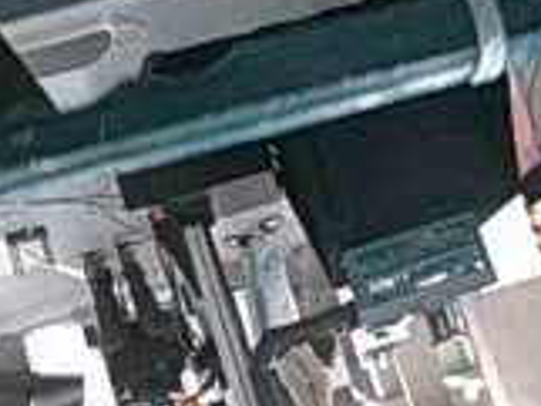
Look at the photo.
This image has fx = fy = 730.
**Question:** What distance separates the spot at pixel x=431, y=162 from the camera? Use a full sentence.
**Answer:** From the look of it, the spot at pixel x=431, y=162 is 2.41 m from the camera.

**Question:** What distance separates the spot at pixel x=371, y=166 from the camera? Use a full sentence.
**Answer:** From the look of it, the spot at pixel x=371, y=166 is 2.41 m from the camera.

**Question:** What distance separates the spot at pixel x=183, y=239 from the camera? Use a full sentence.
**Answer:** From the look of it, the spot at pixel x=183, y=239 is 2.83 m from the camera.

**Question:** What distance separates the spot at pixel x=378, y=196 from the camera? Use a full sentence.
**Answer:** From the look of it, the spot at pixel x=378, y=196 is 2.42 m from the camera.

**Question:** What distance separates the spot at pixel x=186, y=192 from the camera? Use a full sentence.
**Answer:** From the look of it, the spot at pixel x=186, y=192 is 2.72 m from the camera.

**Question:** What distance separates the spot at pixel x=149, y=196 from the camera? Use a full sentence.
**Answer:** From the look of it, the spot at pixel x=149, y=196 is 2.69 m from the camera.

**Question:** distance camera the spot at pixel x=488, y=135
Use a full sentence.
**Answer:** The spot at pixel x=488, y=135 has a depth from the camera of 2.41 m.

